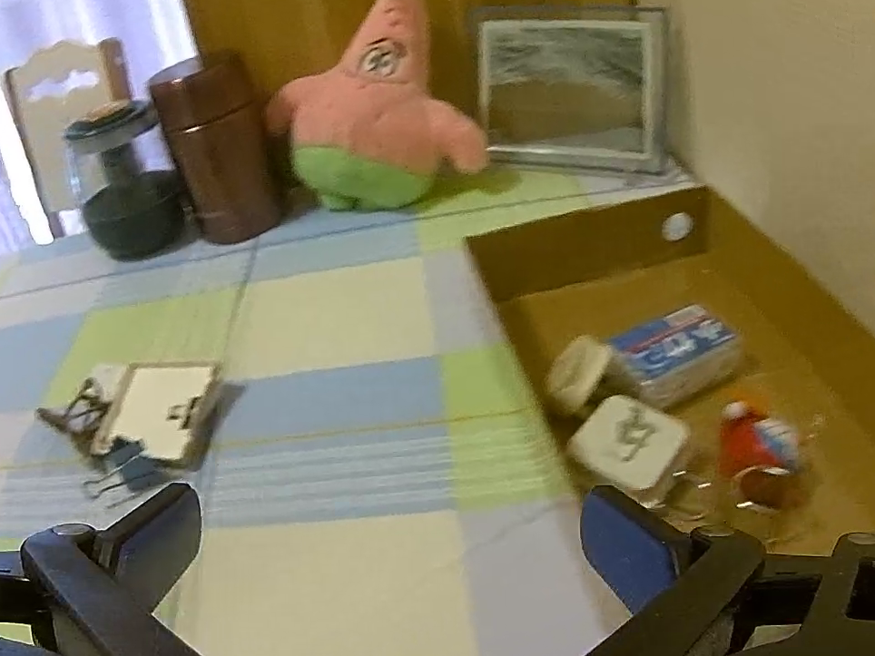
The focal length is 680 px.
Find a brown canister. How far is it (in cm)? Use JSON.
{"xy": [209, 106], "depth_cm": 64.1}
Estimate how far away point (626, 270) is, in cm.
52.8
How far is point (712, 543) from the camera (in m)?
0.087
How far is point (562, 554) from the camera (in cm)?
34.5
